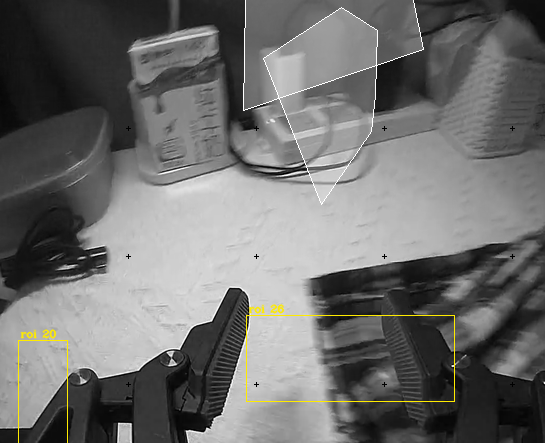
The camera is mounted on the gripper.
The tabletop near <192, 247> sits 22 centimeters from the camera.
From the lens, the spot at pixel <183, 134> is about 25 centimeters away.
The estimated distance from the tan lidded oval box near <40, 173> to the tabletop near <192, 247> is 14 centimeters.
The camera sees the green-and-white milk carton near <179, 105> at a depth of 23 centimeters.
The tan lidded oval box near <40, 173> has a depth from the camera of 20 centimeters.
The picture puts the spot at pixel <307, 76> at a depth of 29 centimeters.
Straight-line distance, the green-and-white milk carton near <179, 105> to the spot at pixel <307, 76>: 13 centimeters.
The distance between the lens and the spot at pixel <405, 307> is 10 centimeters.
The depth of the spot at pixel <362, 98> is 29 centimeters.
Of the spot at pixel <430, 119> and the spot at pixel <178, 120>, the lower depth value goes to the spot at pixel <178, 120>.
